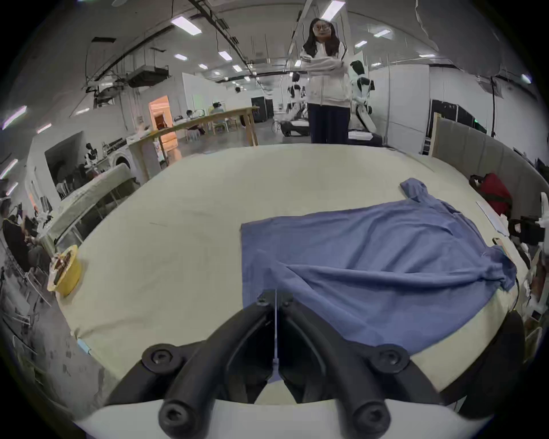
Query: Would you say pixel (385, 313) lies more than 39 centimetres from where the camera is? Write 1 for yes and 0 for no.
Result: 0
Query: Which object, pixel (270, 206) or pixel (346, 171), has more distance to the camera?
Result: Pixel (346, 171)
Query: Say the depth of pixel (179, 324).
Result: 17.8 centimetres
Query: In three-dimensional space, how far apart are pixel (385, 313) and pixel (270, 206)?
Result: 32.6 centimetres
